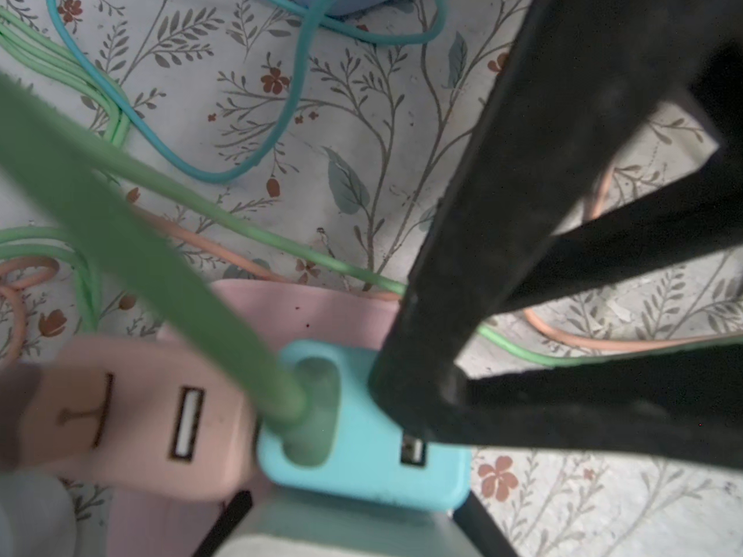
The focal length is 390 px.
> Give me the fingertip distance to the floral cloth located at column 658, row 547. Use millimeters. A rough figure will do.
118 millimetres
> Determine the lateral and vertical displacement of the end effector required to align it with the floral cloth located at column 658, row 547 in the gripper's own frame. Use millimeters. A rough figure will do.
106 millimetres right and 46 millimetres down
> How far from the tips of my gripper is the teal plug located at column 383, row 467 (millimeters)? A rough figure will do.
32 millimetres
